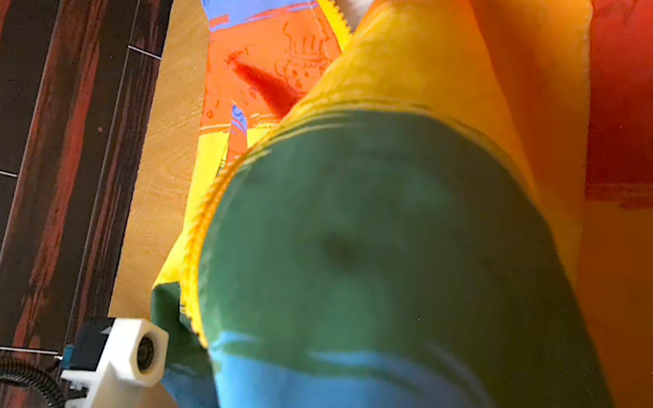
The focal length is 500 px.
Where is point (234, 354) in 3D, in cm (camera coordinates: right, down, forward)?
(-1.5, 2.2, 7.9)

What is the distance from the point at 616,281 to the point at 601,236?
0.035ft

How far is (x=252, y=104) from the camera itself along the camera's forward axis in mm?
273

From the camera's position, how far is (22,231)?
65.6 centimetres

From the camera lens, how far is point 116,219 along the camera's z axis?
0.734 m

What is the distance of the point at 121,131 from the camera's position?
28.99 inches

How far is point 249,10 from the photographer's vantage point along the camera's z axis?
0.262m

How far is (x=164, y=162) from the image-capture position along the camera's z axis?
0.572 meters

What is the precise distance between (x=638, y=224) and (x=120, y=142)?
73.1cm

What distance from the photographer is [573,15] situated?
0.144 m

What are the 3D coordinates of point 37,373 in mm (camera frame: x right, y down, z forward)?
(-160, 88, 253)

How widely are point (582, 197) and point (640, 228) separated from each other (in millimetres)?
14

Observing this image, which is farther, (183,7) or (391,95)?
(183,7)

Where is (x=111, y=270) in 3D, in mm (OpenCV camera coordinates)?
(-337, 98, 730)

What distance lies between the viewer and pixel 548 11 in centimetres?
14.9

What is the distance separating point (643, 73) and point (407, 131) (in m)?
0.070

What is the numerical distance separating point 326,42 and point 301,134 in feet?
0.473

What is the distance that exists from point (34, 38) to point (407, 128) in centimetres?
75.2

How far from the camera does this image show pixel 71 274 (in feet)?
2.287
